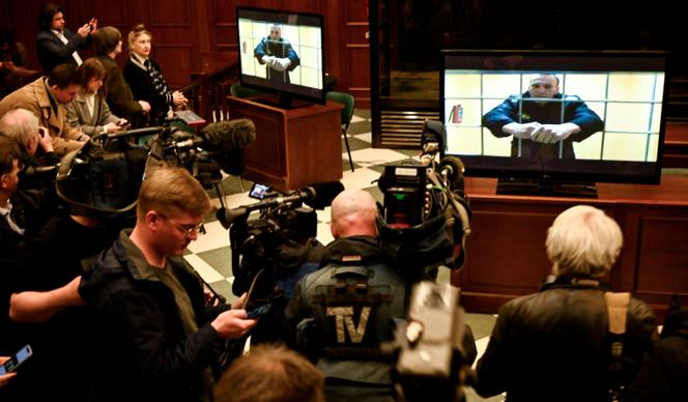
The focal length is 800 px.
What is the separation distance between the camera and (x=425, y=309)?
1.08 metres

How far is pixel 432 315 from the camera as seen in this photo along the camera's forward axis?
106 cm

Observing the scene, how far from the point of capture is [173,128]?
3.67m

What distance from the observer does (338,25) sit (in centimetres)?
966

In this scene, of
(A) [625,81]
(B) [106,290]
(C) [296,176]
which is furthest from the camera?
(C) [296,176]

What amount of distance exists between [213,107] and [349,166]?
1798mm

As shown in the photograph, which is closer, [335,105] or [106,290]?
[106,290]

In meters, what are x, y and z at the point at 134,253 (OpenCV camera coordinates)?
(-0.60, 0.15, 2.31)

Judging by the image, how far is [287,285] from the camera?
288 centimetres

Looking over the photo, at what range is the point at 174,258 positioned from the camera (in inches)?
102

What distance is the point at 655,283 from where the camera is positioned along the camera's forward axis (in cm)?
455

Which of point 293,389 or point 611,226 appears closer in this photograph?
point 293,389

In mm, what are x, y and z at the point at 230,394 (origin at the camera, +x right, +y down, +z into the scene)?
(-201, 343, 1424)

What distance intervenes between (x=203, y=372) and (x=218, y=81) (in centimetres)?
566

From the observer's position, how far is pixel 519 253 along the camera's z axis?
4660mm

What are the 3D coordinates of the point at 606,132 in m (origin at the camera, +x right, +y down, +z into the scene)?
(1.48, -0.39, 4.54)

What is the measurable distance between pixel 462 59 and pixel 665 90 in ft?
3.68

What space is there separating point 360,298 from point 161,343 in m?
0.63

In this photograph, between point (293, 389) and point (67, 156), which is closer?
point (293, 389)

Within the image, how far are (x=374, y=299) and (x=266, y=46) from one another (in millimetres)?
4804

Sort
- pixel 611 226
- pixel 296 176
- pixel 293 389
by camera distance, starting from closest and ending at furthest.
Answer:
1. pixel 293 389
2. pixel 611 226
3. pixel 296 176

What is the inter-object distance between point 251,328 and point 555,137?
270 centimetres

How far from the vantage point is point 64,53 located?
7.33 meters
